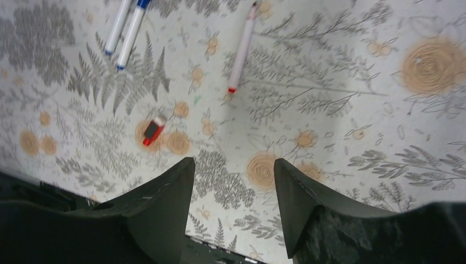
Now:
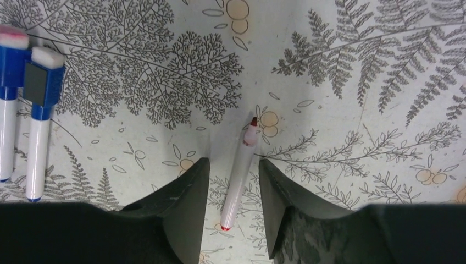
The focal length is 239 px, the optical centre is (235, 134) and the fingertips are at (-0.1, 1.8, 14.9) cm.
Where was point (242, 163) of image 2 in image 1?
[244, 39]
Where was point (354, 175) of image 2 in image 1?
[322, 48]
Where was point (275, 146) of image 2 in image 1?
[267, 26]
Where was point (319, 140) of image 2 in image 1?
[295, 20]
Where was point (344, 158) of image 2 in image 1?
[313, 33]
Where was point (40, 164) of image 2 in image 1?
[130, 40]
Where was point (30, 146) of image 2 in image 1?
[128, 28]
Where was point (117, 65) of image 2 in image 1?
out of view
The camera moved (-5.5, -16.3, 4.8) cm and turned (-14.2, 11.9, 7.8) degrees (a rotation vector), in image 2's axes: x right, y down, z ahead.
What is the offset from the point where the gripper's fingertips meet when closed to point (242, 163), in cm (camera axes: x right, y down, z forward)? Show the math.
Same point in image 1: (244, 39)
Lens distortion: small
Without the rotation = (244, 39) rotated by (14.2, -11.9, -7.8) degrees = (172, -39)
Disparity in y = -39 - 163 = -202 px
Pixels from centre = -39 - 134 = -173 px
Depth = (focal length * move down - pixels from centre * move ahead) / disparity = (239 * (-16.3) - (-173) * 4.8) / (-202) = (-3895.7 - (-830.4)) / (-202) = -3065.3 / (-202) = 15.2 cm
Right of the camera = (x - centre x) * depth / focal length = (242 - 235) * 15.2 / 239 = 0.4 cm
Down from the camera = (y - centre y) * depth / focal length = (163 - 134) * 15.2 / 239 = 1.8 cm
From the fingertips = (right, down, depth) - fingertips = (0.4, 1.8, 15.2) - (-0.1, 1.8, 14.9) = (0.5, 0.0, 0.3) cm
Is that point where the fingertips would close? yes
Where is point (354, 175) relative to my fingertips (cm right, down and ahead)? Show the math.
Same point in image 1: (322, 48)
Lens distortion: small
Without the rotation = (322, 48) rotated by (14.2, -11.9, -7.8) degrees = (259, -30)
Disparity in y = -30 - 175 = -205 px
Pixels from centre = -30 - 134 = -164 px
Depth = (focal length * move down - pixels from centre * move ahead) / disparity = (239 * (-16.3) - (-164) * 4.8) / (-205) = (-3895.7 - (-787.2)) / (-205) = -3108.5 / (-205) = 15.2 cm
Right of the camera = (x - centre x) * depth / focal length = (354 - 235) * 15.2 / 239 = 7.6 cm
Down from the camera = (y - centre y) * depth / focal length = (175 - 134) * 15.2 / 239 = 2.6 cm
From the fingertips = (right, down, depth) - fingertips = (7.6, 2.6, 15.2) - (-0.1, 1.8, 14.9) = (7.7, 0.8, 0.3) cm
Is that point where the fingertips would close? no
